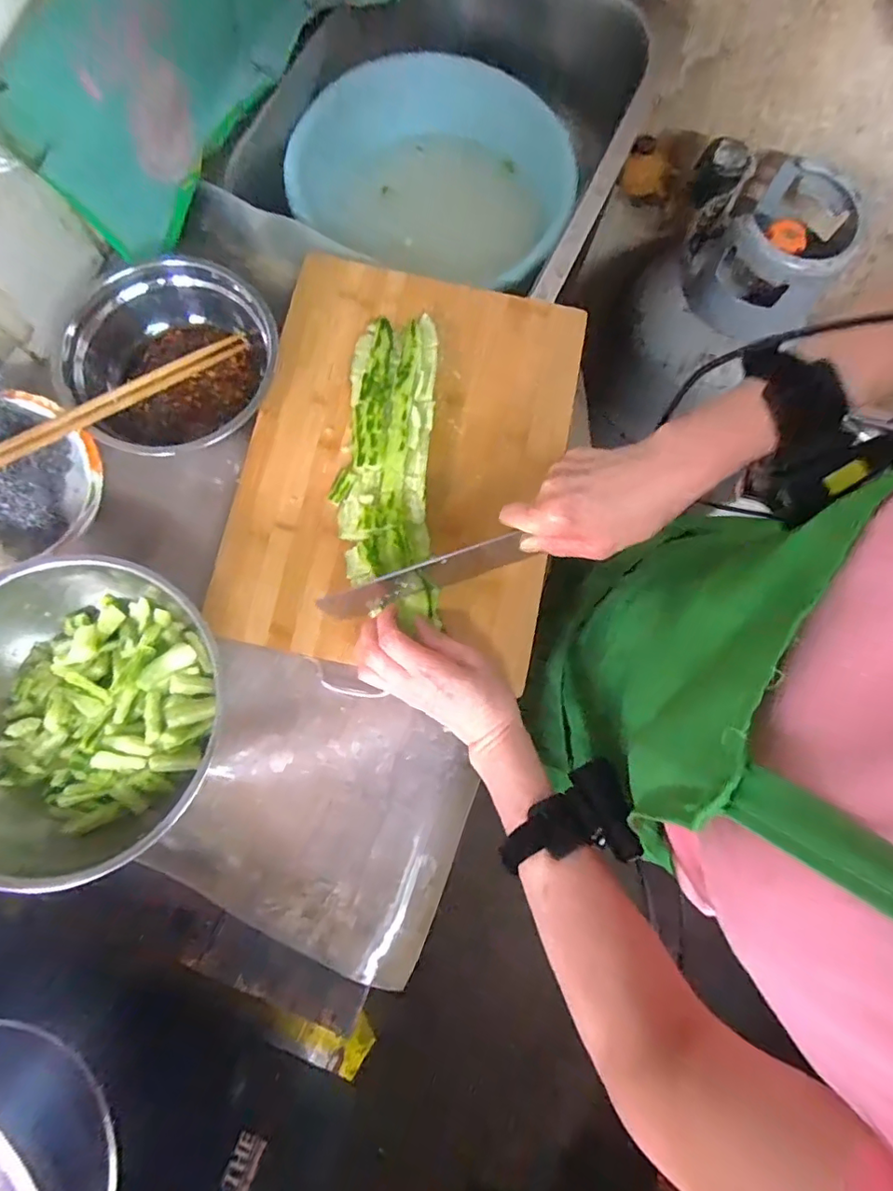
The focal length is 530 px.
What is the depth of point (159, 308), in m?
0.431
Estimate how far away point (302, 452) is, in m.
0.456
